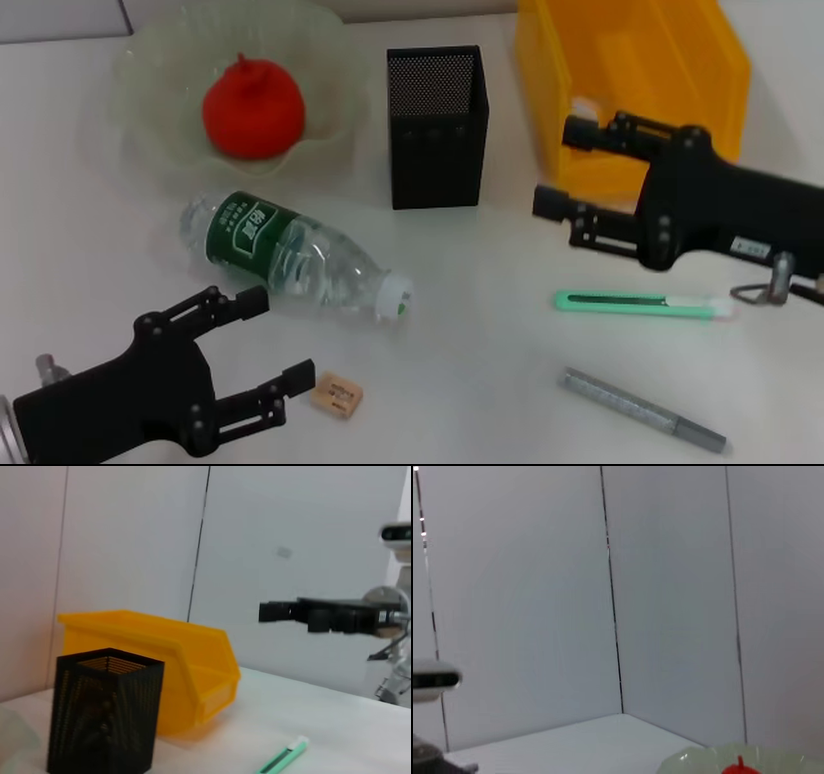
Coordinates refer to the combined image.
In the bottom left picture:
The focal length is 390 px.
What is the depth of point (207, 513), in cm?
88.4
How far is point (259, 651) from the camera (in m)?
0.863
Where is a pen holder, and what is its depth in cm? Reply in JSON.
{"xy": [106, 714], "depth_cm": 32.6}
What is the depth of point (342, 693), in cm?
77.1
